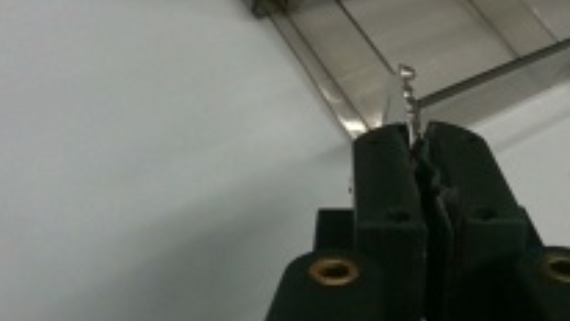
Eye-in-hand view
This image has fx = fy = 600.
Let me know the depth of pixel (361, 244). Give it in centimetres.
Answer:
The depth is 7.7 centimetres.
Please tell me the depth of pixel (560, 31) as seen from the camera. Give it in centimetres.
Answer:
22.7 centimetres from the camera.
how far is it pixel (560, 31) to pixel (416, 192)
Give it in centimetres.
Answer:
Just about 17.9 centimetres.
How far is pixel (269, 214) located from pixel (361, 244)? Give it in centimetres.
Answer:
Somewhere around 9.3 centimetres.
